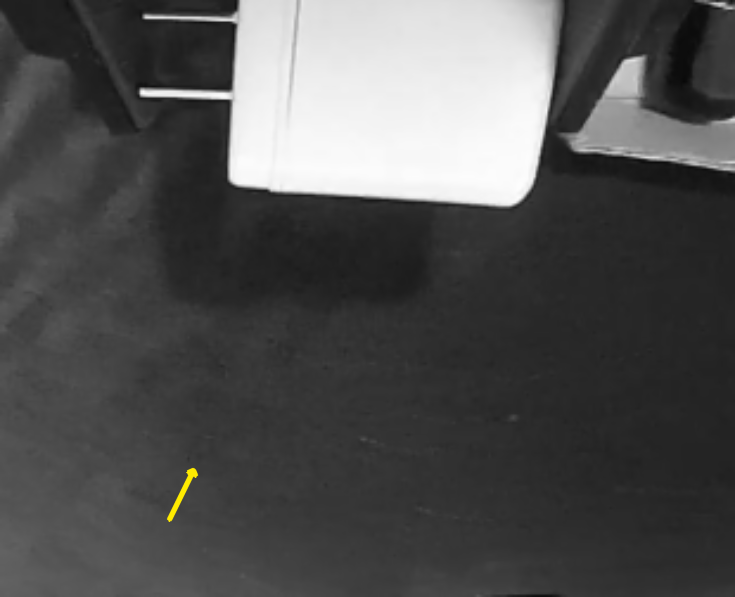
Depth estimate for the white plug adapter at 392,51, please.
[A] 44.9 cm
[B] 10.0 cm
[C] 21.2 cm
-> [B] 10.0 cm
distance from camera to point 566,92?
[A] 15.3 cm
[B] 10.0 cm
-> [B] 10.0 cm
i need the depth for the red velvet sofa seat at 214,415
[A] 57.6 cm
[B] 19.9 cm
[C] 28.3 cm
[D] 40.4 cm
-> [C] 28.3 cm
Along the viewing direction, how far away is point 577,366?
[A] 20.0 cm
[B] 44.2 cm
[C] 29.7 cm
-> [C] 29.7 cm
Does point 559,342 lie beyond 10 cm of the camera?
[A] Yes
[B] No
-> [A] Yes
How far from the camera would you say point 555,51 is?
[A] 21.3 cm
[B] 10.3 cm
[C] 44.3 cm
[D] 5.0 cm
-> [B] 10.3 cm
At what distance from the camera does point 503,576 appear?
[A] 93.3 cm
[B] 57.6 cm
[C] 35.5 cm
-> [C] 35.5 cm
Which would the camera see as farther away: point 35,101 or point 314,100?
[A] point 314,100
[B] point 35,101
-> [B] point 35,101
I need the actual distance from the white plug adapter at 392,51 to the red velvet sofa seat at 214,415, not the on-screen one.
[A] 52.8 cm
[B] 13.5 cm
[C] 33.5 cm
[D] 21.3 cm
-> [D] 21.3 cm
